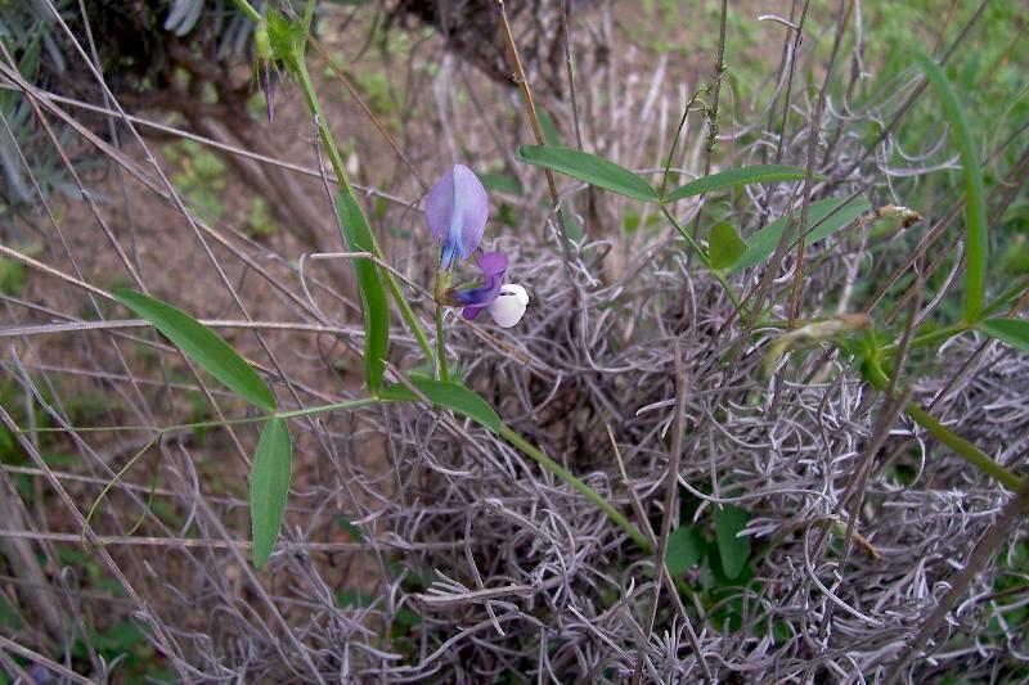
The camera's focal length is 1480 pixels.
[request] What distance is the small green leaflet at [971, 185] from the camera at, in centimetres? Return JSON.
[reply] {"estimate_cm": 17.1}
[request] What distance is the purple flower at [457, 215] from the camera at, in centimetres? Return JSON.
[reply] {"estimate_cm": 19.7}
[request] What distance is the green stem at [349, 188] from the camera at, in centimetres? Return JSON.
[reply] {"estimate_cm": 19.5}
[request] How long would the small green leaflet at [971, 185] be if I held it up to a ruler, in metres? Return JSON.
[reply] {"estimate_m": 0.031}
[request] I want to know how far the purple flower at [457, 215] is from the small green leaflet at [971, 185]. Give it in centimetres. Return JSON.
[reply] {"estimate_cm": 6.6}
